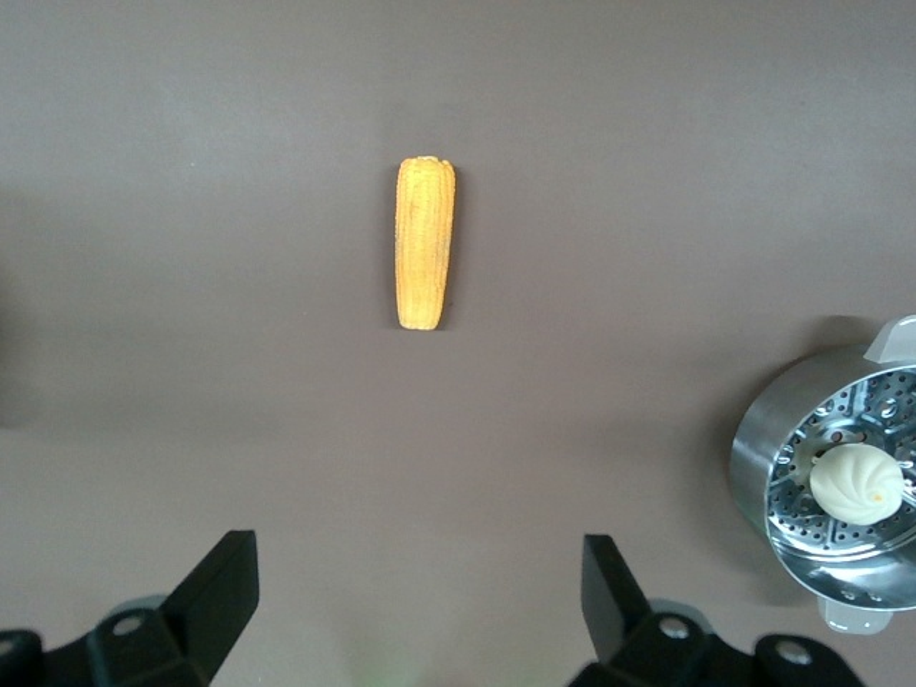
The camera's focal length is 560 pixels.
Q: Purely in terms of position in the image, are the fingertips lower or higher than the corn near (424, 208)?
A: lower
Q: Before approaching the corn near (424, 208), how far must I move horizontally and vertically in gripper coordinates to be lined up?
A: 1.8 cm to the left, 14.1 cm up
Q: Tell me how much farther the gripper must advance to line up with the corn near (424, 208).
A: 33.6 cm
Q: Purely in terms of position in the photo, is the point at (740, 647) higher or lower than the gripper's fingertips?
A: lower
